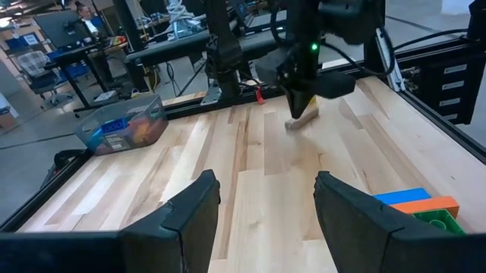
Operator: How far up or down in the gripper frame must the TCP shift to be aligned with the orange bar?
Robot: Down by 9.0cm
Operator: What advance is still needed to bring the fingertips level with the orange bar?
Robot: About 11.2cm
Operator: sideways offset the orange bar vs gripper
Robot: Right by 18.3cm
